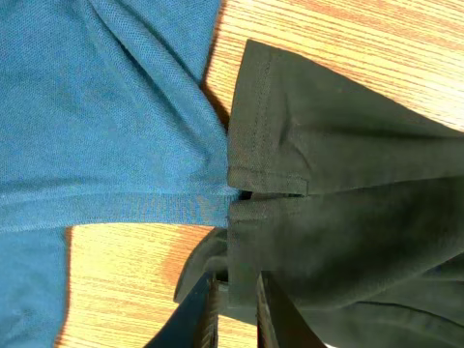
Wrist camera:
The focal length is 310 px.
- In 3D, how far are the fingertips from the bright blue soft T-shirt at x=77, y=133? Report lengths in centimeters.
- 13.3 cm.
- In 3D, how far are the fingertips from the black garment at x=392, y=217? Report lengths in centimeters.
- 13.6 cm.
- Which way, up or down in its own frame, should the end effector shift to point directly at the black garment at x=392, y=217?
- Down.
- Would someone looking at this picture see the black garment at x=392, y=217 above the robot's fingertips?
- Yes.
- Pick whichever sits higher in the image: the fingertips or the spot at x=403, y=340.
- The fingertips.
